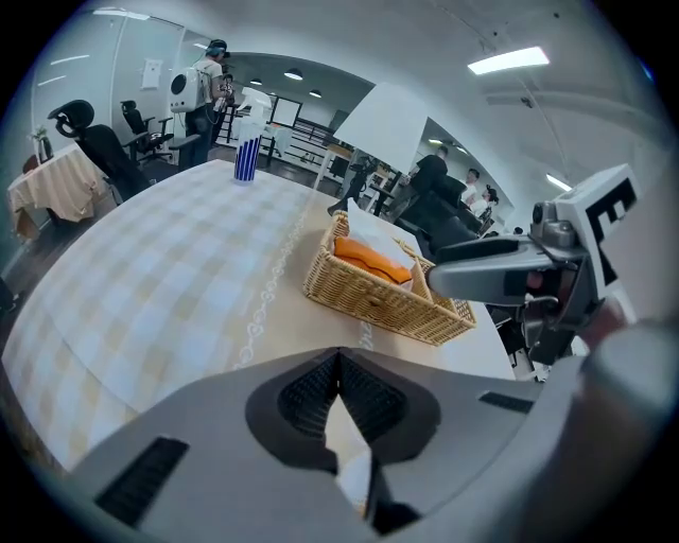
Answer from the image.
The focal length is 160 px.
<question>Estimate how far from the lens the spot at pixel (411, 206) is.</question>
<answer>127.0 centimetres</answer>
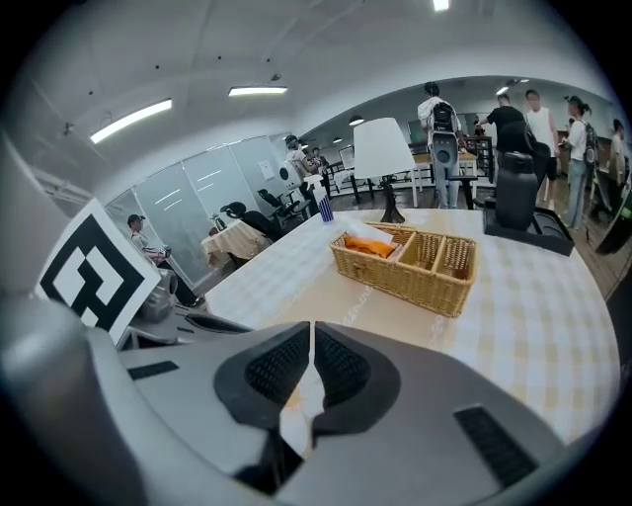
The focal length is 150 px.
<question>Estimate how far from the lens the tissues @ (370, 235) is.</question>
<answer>32.1 centimetres</answer>
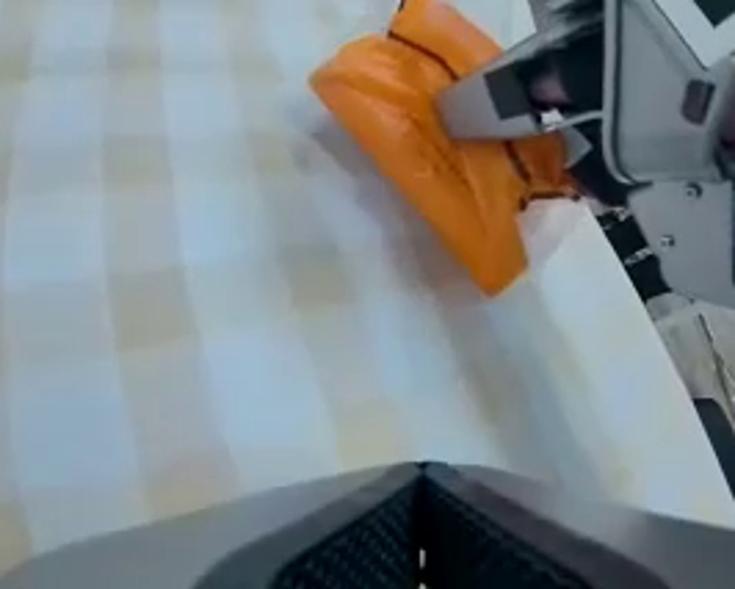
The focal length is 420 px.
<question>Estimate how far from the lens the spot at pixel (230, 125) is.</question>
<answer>20.6 centimetres</answer>
